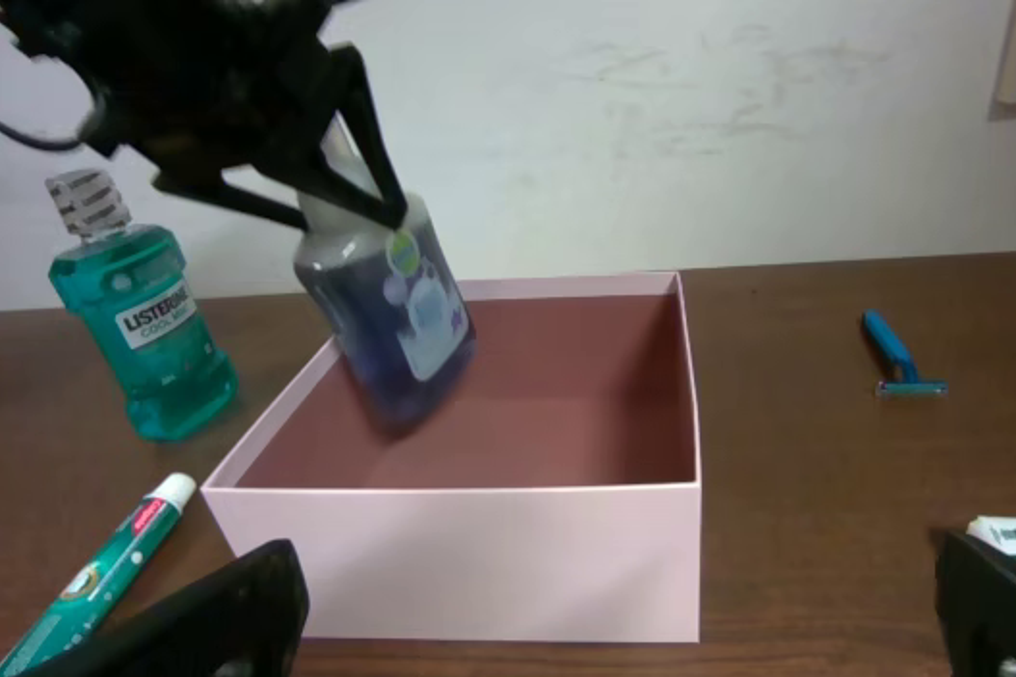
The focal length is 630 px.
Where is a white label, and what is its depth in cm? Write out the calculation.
Pixel: (157, 317)
Endpoints: (124, 333), (192, 297)
Size in pixels = √((192 - 124)² + (333 - 297)²) = 77 px
Actual size ≈ 4.7 cm
Depth = focal length × actual size / size in pixels = 630 × 4.7 / 77 = 38.5 cm
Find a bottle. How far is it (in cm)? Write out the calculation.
Pixel: (118, 278)
Endpoints: (70, 173), (198, 429)
Size in pixels = √((198 - 70)² + (429 - 173)²) = 286 px
Actual size ≈ 17.9 cm
Depth = focal length × actual size / size in pixels = 630 × 17.9 / 286 = 39.4 cm
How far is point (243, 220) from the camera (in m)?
0.61
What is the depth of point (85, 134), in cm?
24.4
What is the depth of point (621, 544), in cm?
23.3
